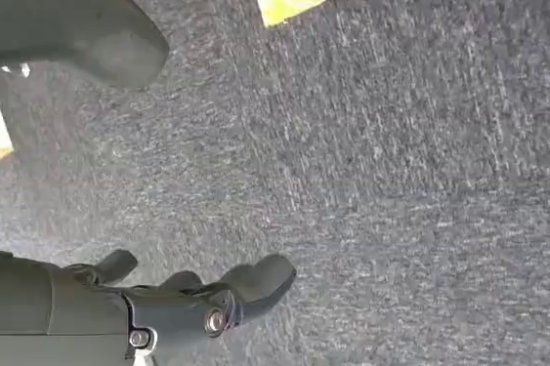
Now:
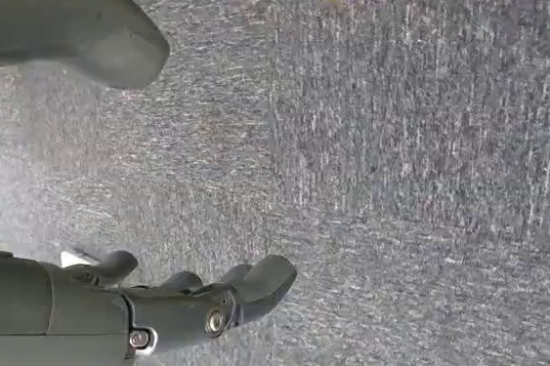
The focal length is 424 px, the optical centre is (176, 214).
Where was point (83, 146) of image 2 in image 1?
[87, 211]
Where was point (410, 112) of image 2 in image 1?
[366, 101]
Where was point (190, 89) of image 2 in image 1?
[172, 133]
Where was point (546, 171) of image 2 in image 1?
[496, 120]
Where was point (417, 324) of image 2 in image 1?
[432, 294]
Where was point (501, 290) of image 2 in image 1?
[496, 238]
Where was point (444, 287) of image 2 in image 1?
[444, 251]
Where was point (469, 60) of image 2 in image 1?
[400, 45]
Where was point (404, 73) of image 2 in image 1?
[351, 70]
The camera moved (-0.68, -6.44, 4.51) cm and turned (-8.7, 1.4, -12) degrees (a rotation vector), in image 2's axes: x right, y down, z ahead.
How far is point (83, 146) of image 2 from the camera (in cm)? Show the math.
Match in image 1: (87, 211)
Lens distortion: small
Corrected for the turn = (87, 211) rotated by (8.7, -1.4, 12) degrees = (84, 126)
Disparity in y = 126 − 146 = -20 px
Pixels from centre = 126 − 214 = -88 px
Depth = (focal length × move down − pixels from centre × move ahead) ÷ disparity = (424 × (-6.44) − (-88) × 4.51) ÷ (-20) = (-2730.56 − (-396.88)) ÷ (-20) = -2333.68 ÷ (-20) = 116.7 cm
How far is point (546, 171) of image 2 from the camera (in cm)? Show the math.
Match in image 1: (496, 120)
Lens distortion: too large to triangulate
Estimated depth ≈ 49.1 cm
